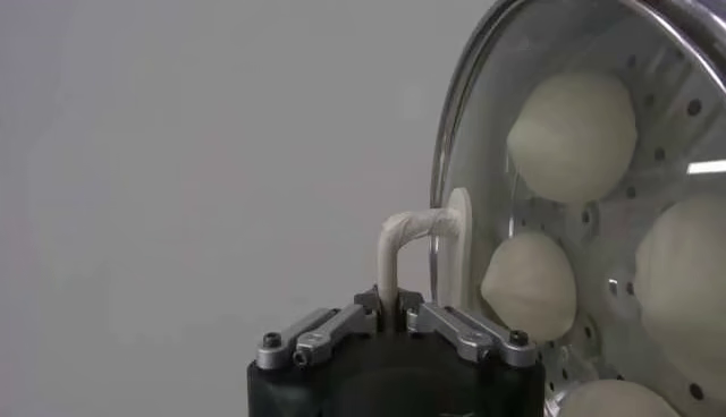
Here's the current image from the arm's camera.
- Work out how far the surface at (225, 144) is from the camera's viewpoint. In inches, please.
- 20.4 inches
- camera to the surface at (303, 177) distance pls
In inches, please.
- 20.7 inches
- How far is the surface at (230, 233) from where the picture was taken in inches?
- 20.3 inches
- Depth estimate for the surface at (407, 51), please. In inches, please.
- 21.5 inches
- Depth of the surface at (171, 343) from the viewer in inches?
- 19.8 inches
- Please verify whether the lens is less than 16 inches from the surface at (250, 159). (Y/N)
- N
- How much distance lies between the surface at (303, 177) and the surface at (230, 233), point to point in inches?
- 5.0 inches
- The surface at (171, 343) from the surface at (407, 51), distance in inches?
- 20.8 inches
